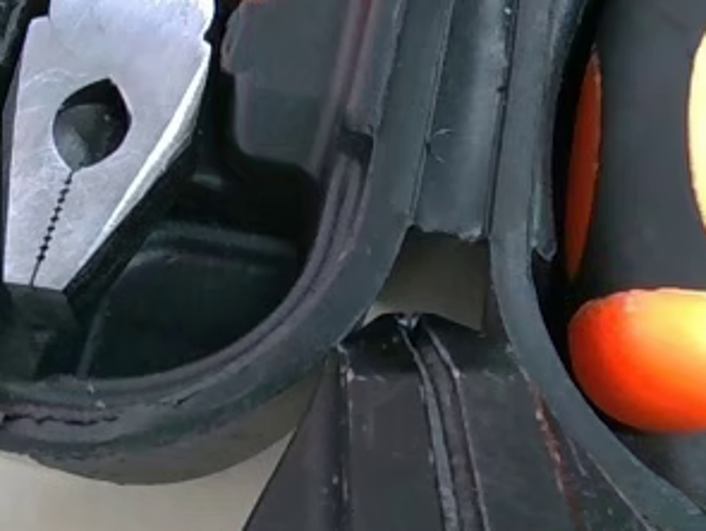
distance from camera to the orange-handled pliers at (125, 8)?
a. 11.0 cm b. 5.0 cm c. 2.3 cm
=> a
Looking at this photo, what's the depth of the orange-and-black screwdriver handle at (678, 178)?
a. 10.6 cm b. 43.8 cm c. 21.5 cm
=> a
Estimate depth: the surface at (606, 163).
a. 11.0 cm b. 23.3 cm c. 103.2 cm d. 49.0 cm
=> a
Which is nearer to us in this shot, the surface at (302, 29) or the surface at (228, 403)?
a. the surface at (302, 29) b. the surface at (228, 403)
=> b
i need the depth for the surface at (412, 187)
a. 9.8 cm b. 20.4 cm c. 2.2 cm d. 4.7 cm
=> a
